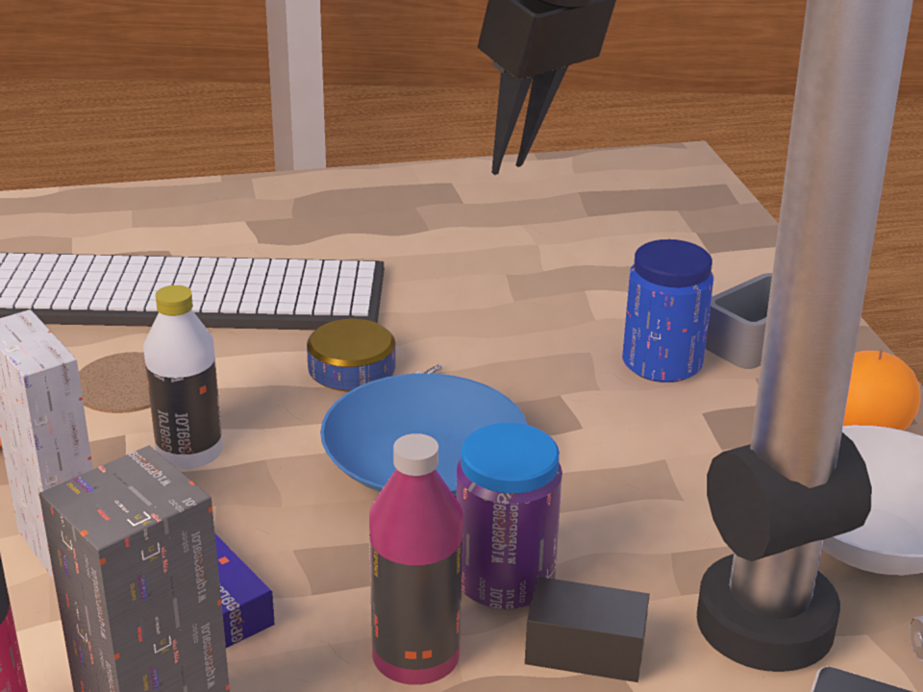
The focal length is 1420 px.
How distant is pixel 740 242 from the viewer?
1.619m

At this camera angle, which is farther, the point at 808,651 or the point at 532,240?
the point at 532,240

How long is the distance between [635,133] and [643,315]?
112.71 inches

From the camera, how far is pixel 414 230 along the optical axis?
1.632 m

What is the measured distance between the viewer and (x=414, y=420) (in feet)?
4.236

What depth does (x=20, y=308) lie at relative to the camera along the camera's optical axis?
4.714 feet

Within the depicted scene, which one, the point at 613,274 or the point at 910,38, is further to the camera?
the point at 910,38

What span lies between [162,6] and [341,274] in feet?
9.938

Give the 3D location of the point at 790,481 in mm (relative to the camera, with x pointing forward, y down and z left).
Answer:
(968, 93, -225)

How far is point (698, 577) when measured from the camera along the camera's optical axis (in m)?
1.125

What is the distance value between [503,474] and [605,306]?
0.500m

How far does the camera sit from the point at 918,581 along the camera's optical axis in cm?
112.4

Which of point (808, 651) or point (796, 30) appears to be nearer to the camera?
point (808, 651)

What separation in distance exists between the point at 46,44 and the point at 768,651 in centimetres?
381.8

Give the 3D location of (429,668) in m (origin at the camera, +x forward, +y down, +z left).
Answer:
(1.013, 0.231, 0.023)

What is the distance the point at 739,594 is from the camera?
1.043 meters

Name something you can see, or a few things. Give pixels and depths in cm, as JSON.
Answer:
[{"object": "block", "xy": [586, 629], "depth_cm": 100.9}, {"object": "can", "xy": [350, 354], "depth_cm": 133.4}]

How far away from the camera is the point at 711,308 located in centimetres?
139.4
